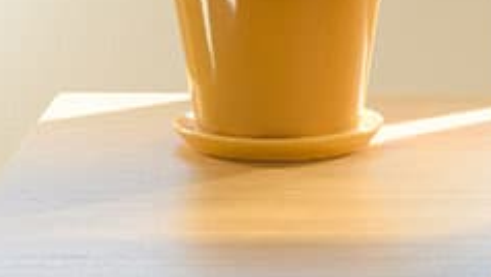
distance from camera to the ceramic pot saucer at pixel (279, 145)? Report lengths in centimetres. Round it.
188
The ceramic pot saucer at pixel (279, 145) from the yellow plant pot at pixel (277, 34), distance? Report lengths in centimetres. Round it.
7
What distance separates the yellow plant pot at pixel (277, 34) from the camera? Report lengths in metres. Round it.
1.87
